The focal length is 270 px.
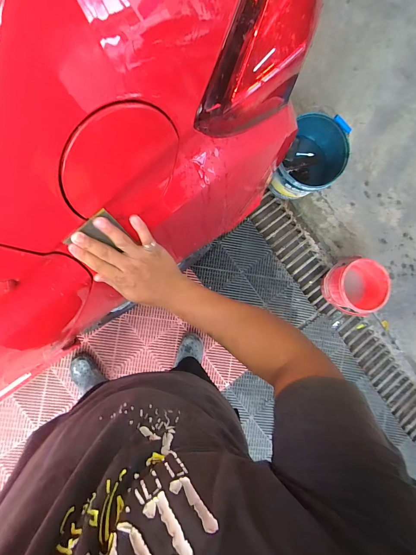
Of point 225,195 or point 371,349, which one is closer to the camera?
point 225,195

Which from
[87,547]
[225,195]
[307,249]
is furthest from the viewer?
[307,249]

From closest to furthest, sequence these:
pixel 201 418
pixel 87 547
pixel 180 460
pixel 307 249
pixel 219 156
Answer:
pixel 87 547
pixel 180 460
pixel 201 418
pixel 219 156
pixel 307 249

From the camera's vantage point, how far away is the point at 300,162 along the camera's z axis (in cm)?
133.4

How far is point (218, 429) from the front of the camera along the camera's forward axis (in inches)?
15.74

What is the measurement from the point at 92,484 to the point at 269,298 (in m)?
1.232

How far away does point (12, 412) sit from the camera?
1.245m

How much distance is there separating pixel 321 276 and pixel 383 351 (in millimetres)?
594

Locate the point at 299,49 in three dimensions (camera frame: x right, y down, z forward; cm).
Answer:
(12.5, -31.1, 37.4)

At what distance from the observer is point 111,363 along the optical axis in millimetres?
1285

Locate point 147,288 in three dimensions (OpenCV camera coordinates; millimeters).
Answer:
(-96, 18, 436)

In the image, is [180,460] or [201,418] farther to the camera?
[201,418]

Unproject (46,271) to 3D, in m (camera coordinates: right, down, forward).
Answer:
(-0.225, -0.008, 0.383)

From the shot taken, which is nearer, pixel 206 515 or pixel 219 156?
pixel 206 515

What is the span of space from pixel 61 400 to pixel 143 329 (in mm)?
488

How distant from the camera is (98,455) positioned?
0.267m

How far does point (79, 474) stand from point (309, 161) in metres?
1.445

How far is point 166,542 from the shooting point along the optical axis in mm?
187

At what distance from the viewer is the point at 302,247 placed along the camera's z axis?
4.937 ft

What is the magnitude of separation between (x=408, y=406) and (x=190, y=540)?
2.095m

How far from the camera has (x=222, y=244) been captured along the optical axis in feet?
4.586

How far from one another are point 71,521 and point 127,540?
5.8 cm

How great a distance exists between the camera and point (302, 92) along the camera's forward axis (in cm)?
143.0
